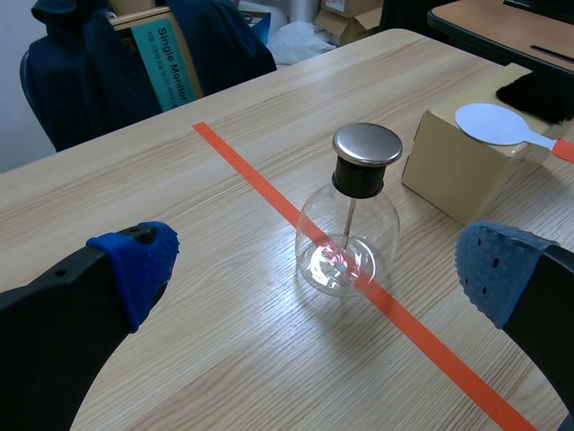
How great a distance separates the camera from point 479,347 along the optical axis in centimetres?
30.8

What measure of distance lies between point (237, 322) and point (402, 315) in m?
0.154

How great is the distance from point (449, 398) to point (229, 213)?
0.282m

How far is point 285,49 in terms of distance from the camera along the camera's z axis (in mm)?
1846

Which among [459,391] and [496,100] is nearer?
[459,391]

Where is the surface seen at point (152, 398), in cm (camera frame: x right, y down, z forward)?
(-11.1, 14.2, 28.4)

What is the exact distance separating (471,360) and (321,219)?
178 mm

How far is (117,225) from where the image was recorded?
0.399 meters

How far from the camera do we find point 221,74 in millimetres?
613

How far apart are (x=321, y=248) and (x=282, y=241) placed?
0.281 ft

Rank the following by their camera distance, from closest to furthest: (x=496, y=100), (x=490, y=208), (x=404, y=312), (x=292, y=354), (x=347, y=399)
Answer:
(x=347, y=399) → (x=292, y=354) → (x=404, y=312) → (x=496, y=100) → (x=490, y=208)

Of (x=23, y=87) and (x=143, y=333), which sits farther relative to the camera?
(x=23, y=87)

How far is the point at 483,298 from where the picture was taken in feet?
0.306

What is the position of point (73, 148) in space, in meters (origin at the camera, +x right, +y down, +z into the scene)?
(-0.303, -0.104, 0.491)

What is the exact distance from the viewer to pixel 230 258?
370 millimetres

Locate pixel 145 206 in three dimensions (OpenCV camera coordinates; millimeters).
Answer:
(-171, -19, 417)

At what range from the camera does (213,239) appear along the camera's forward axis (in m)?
0.386

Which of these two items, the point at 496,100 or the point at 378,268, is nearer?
the point at 378,268

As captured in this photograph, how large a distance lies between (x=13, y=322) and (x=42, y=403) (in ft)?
0.062

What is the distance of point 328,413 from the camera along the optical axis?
0.276 m

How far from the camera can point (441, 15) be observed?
31.29 inches

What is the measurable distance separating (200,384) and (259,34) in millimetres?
2107

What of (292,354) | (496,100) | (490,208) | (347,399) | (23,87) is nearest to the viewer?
(347,399)
